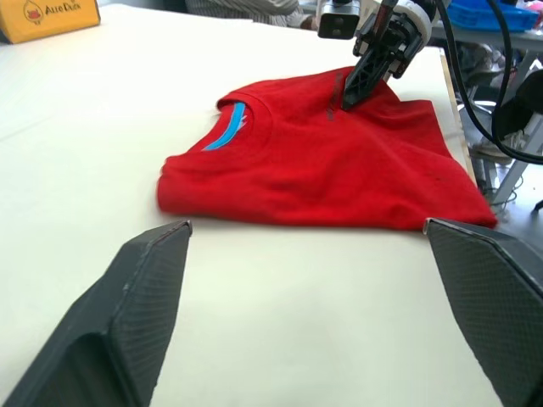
Q: If I drew a straight line from pixel x=305, y=96 to pixel x=430, y=146, how long would it be (cm)?
A: Around 13.6 centimetres, point to point.
Q: Find the distance between pixel x=228, y=190 and the camera. (in cm)
A: Close to 23.4 centimetres.
Q: Let me know the depth of pixel x=468, y=206. (in cm)
A: About 24.8 centimetres from the camera.
Q: How distant is pixel x=468, y=206 from pixel x=411, y=29 (cm)?
A: I get 19.7 centimetres.
Q: What's the spatial distance between pixel x=228, y=190 and pixel x=144, y=309 (cm)?
A: Best guess: 17.1 centimetres.
